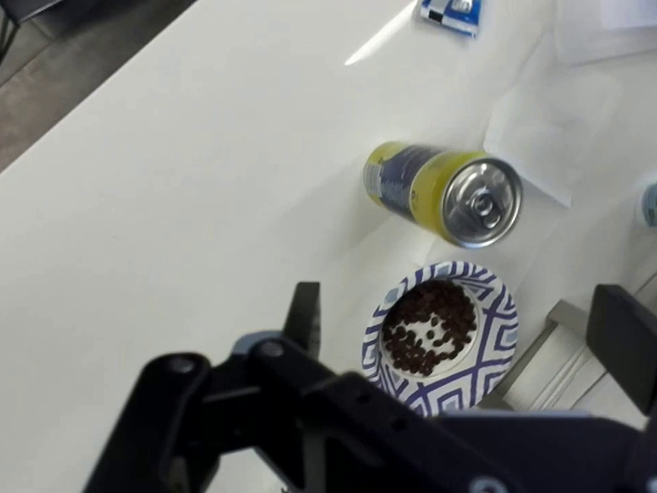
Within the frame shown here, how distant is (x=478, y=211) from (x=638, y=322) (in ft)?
0.54

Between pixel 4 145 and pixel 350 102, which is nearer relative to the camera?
pixel 350 102

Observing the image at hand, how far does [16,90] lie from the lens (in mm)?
1065

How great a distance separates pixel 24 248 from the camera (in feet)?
1.21

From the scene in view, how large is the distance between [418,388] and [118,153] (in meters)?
0.32

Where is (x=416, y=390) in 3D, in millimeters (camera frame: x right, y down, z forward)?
(83, 135, 466)

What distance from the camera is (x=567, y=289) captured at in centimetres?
49.9

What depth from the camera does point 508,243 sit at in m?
0.47

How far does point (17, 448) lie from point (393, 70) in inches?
16.36

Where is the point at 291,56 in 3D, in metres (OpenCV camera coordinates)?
(-0.027, -0.142, 0.378)

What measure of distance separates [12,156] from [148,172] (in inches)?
35.57

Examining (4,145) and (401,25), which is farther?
(4,145)

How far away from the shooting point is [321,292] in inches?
17.00

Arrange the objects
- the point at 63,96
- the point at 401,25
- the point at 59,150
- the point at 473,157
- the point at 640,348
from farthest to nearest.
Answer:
the point at 63,96 > the point at 401,25 > the point at 59,150 > the point at 473,157 > the point at 640,348

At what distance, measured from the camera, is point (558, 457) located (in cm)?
8.3

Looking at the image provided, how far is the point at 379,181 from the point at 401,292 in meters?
0.10

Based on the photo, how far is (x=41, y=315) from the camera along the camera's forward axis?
38.2 cm

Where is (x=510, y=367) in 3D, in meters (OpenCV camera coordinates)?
(0.187, 0.125, 0.506)

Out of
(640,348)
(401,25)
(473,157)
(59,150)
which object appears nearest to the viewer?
(640,348)

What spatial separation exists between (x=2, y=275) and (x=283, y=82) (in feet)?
0.80

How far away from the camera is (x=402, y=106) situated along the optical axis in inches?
16.05

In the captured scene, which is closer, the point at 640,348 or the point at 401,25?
the point at 640,348

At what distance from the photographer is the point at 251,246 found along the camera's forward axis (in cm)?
40.7
